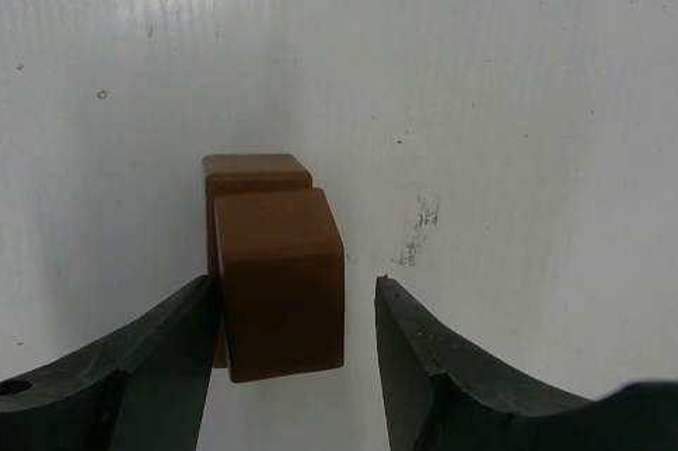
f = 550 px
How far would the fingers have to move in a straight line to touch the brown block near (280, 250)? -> about 2.3cm
